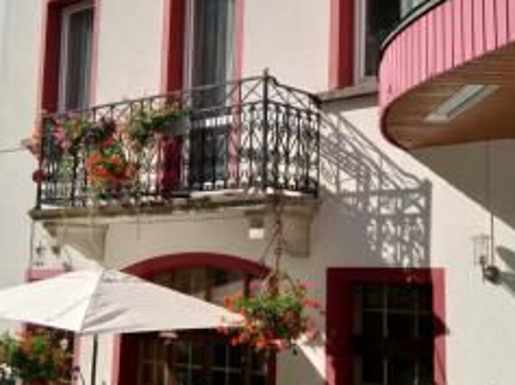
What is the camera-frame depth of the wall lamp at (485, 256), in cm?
689.1
